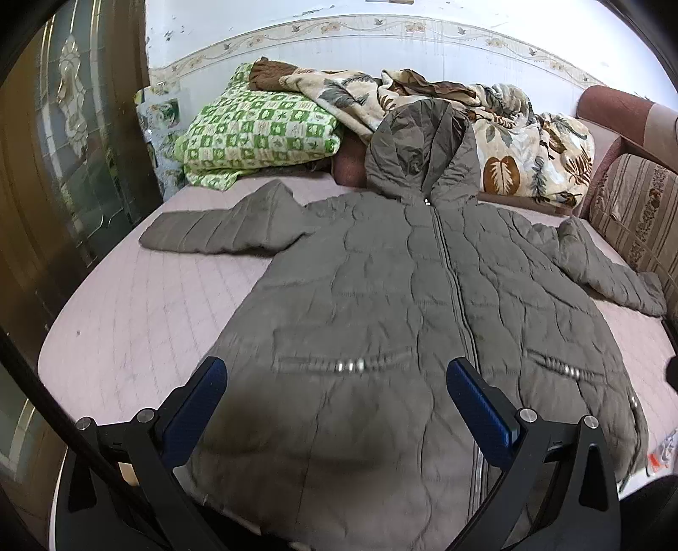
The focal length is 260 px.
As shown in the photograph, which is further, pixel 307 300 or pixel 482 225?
pixel 482 225

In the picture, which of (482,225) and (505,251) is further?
(482,225)

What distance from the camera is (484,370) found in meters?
0.210

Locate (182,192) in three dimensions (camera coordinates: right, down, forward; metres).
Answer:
(-0.499, -0.289, 0.692)

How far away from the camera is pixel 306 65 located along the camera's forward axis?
0.699 meters

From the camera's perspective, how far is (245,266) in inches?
15.60

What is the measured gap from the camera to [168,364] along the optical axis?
252mm

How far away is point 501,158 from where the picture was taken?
54.1cm

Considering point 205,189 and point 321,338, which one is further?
point 205,189

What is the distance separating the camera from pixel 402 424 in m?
0.181

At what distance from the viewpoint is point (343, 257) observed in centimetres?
35.9

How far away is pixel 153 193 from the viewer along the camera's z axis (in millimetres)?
877

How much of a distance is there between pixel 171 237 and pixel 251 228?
0.695ft

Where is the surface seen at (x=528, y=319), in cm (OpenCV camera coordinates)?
(23.2, 4.5, 25.4)

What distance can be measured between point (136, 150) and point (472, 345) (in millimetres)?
1258

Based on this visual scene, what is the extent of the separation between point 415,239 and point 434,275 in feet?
0.310

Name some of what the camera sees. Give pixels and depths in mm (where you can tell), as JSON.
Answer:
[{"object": "pocket zipper", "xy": [348, 365], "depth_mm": 230}, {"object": "leaf-patterned blanket", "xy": [508, 140], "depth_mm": 529}, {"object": "dark wooden door", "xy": [63, 169]}, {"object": "pink mattress", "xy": [126, 318], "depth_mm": 306}, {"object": "large grey-brown quilted hooded jacket", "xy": [381, 296], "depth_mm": 298}, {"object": "green checked pillow", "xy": [254, 126], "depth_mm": 563}]

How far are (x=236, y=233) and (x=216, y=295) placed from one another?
5.06 inches
